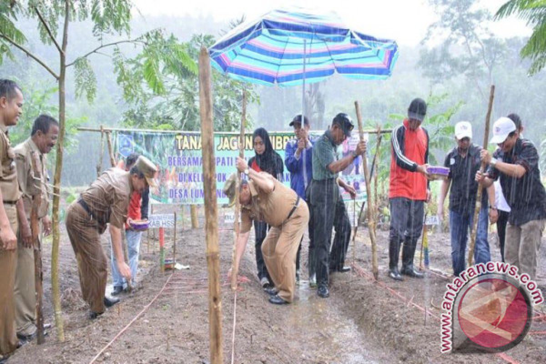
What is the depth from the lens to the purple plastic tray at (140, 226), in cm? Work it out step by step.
Opposite edges: (130, 225), (148, 225)
True span across the view ≈ 22.4 cm
Span in pixels = 148 - 130 = 18 px
Focal length ≈ 430 px
Distance = focal length × true span / span in pixels = 430 × 22.4 / 18 = 535.1 cm
